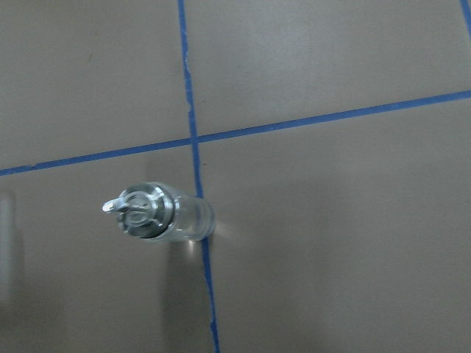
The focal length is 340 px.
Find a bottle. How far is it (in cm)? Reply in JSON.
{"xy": [156, 212], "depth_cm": 31.0}
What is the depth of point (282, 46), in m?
0.499
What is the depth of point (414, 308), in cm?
41.3
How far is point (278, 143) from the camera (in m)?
0.475
